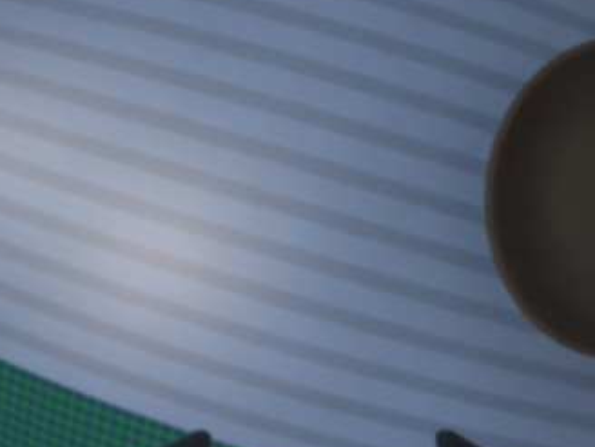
What is the distance between the camera and the point at (557, 158)? Roughly is fine. Reply in plain English. -> In camera coordinates, the point at (557, 158) has a depth of 26 centimetres.
How far does the point at (579, 111) lie from the point of view of this shot? Roughly is fine. Reply in plain English. -> The point at (579, 111) is at a depth of 26 centimetres.
Find the depth of the point at (245, 200). Roughly is fine. Reply in plain English. -> From where the picture was taken, the point at (245, 200) is about 28 centimetres away.
Estimate how far from the lens the point at (485, 444) is. Roughly is fine. Reply in plain English. -> Seen from the camera, the point at (485, 444) lies at a depth of 28 centimetres.
